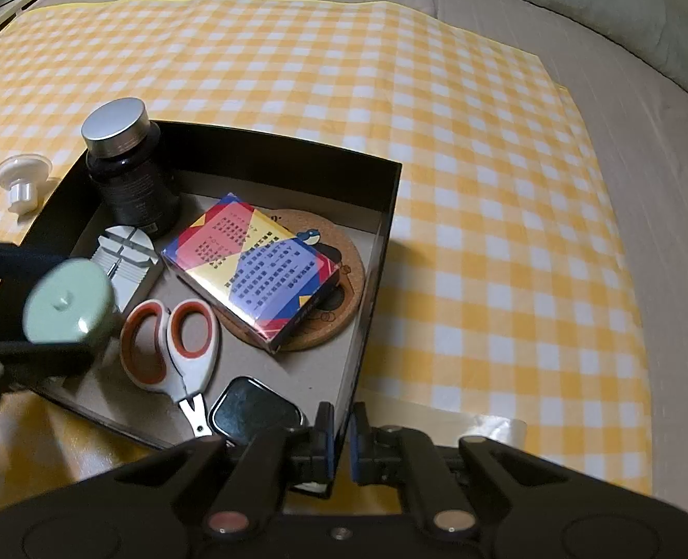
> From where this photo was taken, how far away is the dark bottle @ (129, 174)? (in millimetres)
185 mm
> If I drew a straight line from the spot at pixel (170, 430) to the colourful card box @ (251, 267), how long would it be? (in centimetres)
9.6 cm
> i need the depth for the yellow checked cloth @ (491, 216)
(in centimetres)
27.7 cm
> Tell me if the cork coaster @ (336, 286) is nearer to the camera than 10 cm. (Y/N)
N
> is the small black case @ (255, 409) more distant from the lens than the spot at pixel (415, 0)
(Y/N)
N
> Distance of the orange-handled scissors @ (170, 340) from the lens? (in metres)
0.192 m
